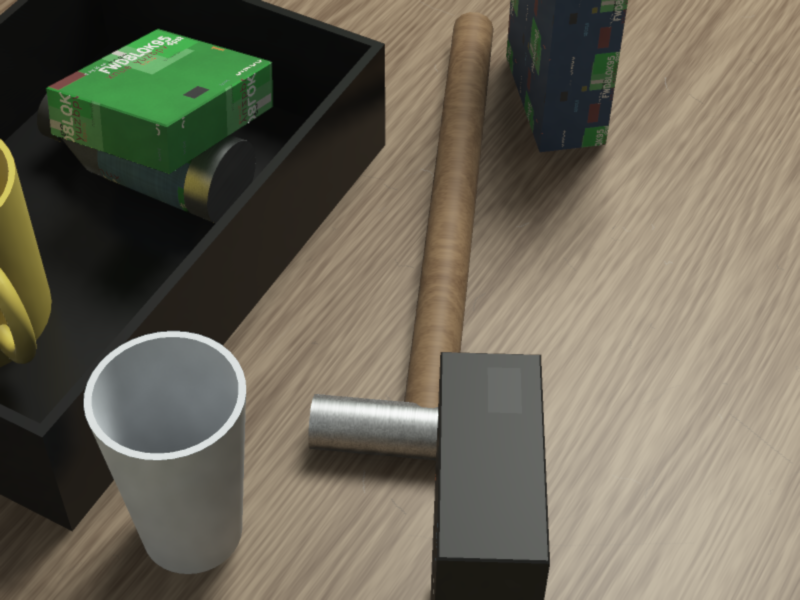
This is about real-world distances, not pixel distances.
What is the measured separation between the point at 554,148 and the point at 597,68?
6.0cm

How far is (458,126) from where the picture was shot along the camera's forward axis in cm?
80.2

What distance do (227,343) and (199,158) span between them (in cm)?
10.1

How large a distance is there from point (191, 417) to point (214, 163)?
17.1 centimetres

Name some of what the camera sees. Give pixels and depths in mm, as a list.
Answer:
- cup (170, 415): 629 mm

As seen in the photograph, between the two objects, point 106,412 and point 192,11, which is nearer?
point 106,412

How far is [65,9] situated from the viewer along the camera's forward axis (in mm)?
831

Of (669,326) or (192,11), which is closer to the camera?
(669,326)

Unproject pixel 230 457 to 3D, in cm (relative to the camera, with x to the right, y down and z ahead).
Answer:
(-7.0, 6.5, 58.3)

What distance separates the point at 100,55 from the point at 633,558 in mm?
460

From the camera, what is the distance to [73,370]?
2.342 ft

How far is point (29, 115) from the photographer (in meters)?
0.84

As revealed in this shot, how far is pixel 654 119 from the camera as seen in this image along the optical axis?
2.771ft

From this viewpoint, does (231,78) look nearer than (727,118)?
Yes

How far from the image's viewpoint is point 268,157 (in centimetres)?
81.7

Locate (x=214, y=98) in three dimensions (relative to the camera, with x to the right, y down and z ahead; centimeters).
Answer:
(-9.5, -10.3, 72.5)

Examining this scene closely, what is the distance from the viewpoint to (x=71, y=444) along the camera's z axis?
0.62 metres

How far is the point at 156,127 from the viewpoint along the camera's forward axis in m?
0.70
